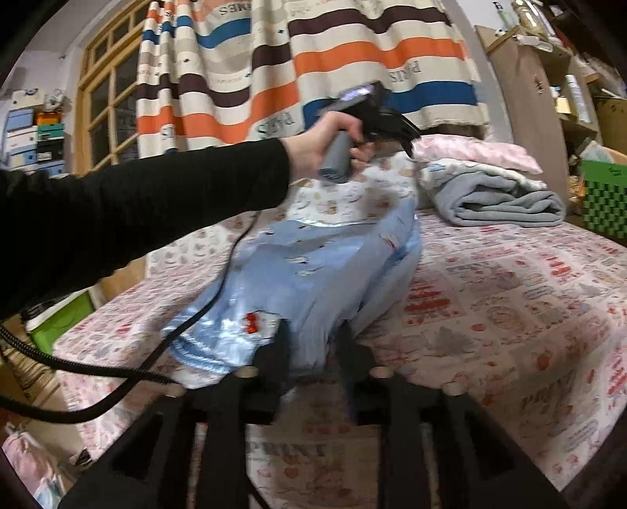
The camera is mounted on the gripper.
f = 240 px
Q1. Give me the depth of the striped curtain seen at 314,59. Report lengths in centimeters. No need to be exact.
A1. Close to 41 cm.

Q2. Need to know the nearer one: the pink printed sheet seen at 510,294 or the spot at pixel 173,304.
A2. Should be the pink printed sheet seen at 510,294.

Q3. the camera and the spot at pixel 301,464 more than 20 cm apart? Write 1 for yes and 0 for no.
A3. 0

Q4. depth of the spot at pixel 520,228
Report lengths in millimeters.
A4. It's roughly 278 mm from the lens.

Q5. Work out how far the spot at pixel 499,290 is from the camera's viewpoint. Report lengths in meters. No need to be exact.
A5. Around 0.16 m.

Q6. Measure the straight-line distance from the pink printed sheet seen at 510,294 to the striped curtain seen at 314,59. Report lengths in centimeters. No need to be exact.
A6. Somewhere around 58 cm.

